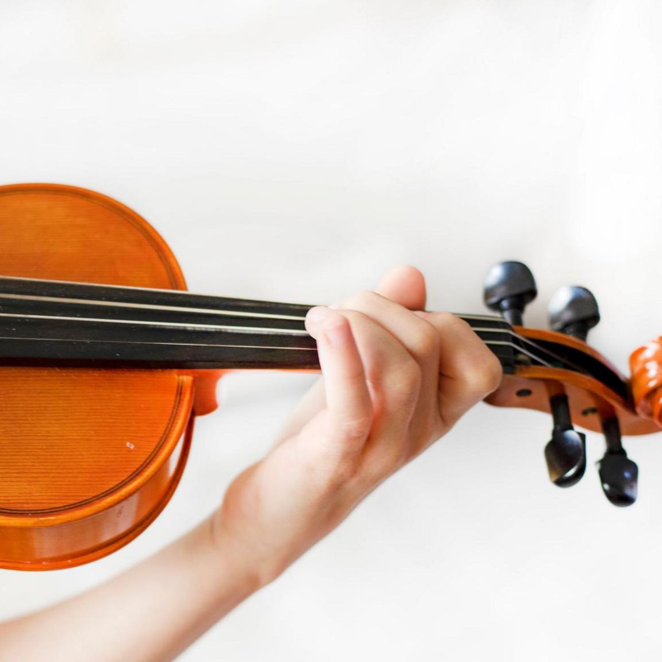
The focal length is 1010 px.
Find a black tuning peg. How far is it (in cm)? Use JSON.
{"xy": [565, 447], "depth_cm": 36.0}
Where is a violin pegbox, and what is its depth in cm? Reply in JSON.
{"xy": [591, 382], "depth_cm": 36.7}
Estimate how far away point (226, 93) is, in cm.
46.5
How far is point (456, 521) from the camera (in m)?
0.454
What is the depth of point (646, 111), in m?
0.461
